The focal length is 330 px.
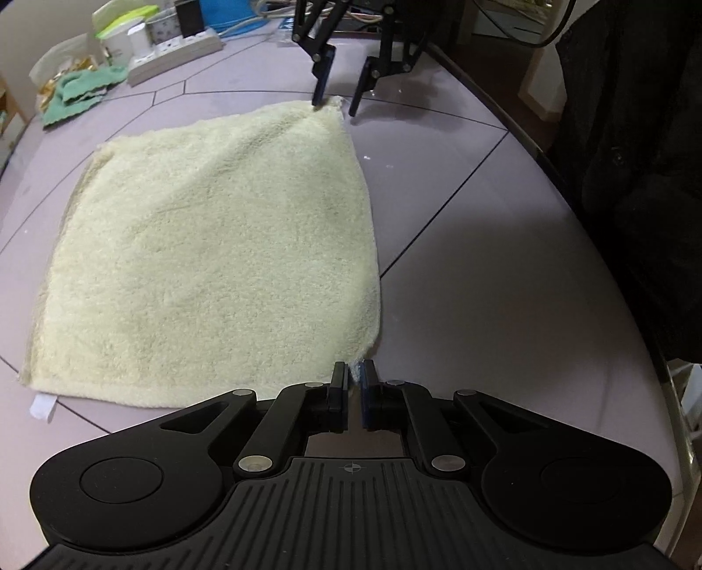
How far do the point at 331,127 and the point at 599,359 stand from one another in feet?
0.99

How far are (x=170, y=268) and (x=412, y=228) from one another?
0.577 ft

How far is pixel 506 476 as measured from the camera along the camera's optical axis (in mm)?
51

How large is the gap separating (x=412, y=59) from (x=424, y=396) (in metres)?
0.26

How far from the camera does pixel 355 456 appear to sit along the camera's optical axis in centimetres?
16.5

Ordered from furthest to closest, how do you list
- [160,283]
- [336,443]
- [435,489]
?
[160,283] → [336,443] → [435,489]

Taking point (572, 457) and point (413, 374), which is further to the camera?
point (413, 374)

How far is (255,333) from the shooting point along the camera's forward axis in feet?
0.63

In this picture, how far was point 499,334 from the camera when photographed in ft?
0.65

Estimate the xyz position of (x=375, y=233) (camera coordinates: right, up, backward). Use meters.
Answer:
(0.017, 0.039, -0.228)

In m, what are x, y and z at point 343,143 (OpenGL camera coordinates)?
(-0.007, 0.128, -0.268)

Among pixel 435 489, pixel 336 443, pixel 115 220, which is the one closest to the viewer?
pixel 435 489

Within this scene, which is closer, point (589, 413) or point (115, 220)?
point (589, 413)

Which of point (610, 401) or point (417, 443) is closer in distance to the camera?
point (417, 443)

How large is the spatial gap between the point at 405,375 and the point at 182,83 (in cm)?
42.8

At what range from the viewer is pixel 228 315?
19.6 centimetres

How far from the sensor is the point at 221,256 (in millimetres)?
214

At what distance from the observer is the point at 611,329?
7.94 inches

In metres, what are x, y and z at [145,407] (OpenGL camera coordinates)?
(-0.130, -0.075, -0.168)

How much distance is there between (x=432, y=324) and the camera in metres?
0.20

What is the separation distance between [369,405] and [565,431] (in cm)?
6.3

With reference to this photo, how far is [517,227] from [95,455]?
28.1 centimetres

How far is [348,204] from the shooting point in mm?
238
